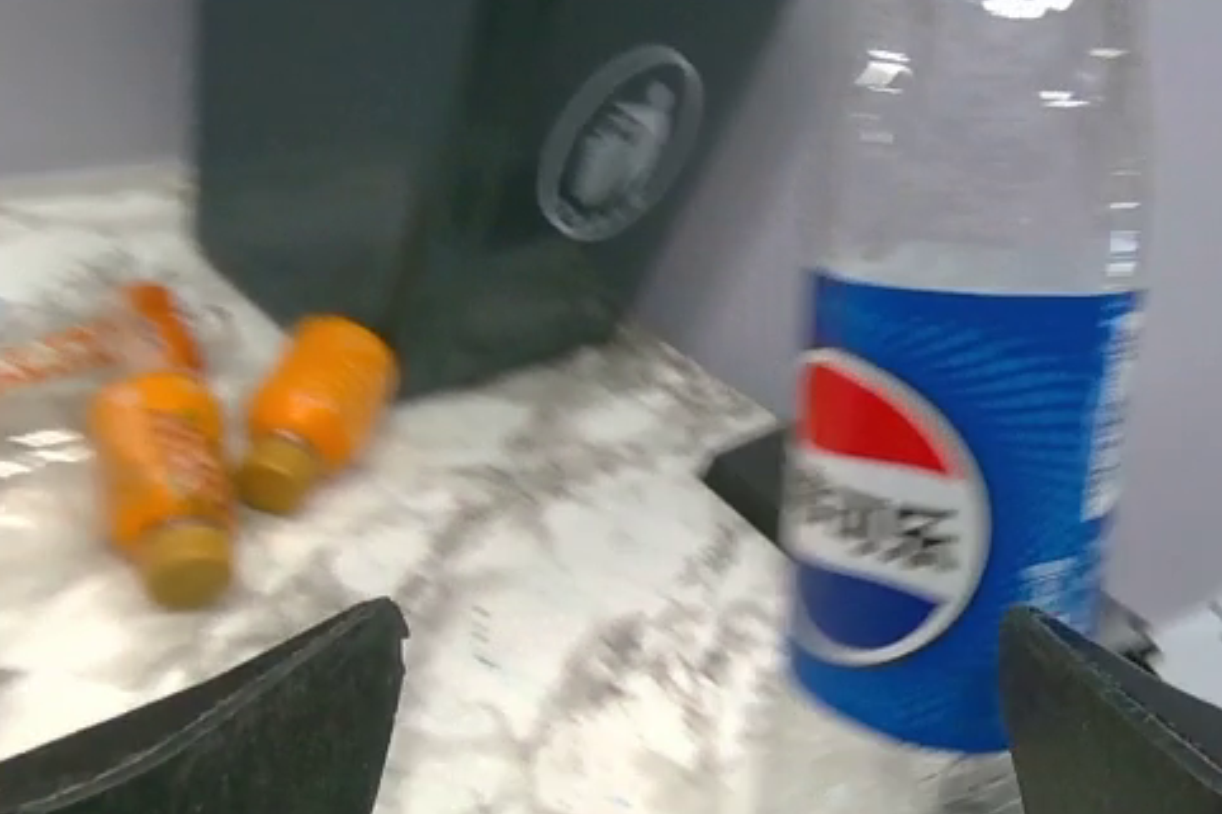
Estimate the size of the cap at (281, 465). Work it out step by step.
Real size ≈ 4.2 cm
Edge pixels: (260, 508), (295, 440)
Size in pixels = √((295 − 260)² + (508 − 440)²) = 76 px
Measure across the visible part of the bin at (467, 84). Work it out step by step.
Real size ≈ 33.7 cm
Edge pixels: (196, 138), (716, 138)
Size in pixels = 716 − 196 = 520 px
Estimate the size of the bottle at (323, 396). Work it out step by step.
Real size ≈ 12.1 cm
Edge pixels: (256, 506), (366, 329)
Size in pixels = √((366 − 256)² + (506 − 329)²) = 208 px
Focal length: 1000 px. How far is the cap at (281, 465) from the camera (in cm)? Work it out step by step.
Distance = focal length × real size / size in pixels = 1000 × 4.2 / 76 = 55.3 cm
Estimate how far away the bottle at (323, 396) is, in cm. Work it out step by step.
Distance = focal length × real size / size in pixels = 1000 × 12.1 / 208 = 58.2 cm
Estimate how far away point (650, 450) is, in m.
0.735
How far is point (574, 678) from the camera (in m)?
0.541
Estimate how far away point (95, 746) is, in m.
0.091
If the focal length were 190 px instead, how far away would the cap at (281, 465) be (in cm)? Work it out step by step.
Distance = focal length × real size / size in pixels = 190 × 4.2 / 76 = 10.5 cm
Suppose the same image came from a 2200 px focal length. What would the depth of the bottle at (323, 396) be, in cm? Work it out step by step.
Distance = focal length × real size / size in pixels = 2200 × 12.1 / 208 = 128.0 cm
